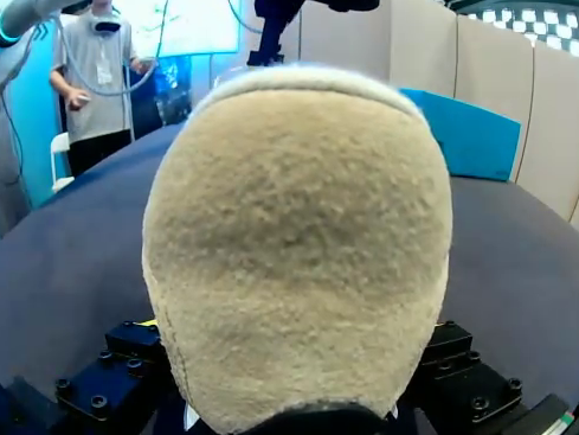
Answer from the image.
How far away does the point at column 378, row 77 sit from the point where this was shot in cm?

~153.3 cm

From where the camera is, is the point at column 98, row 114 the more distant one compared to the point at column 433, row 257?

yes

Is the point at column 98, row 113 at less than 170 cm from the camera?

yes

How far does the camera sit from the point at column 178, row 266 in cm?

~5.2 cm

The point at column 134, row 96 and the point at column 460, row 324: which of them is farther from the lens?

the point at column 134, row 96

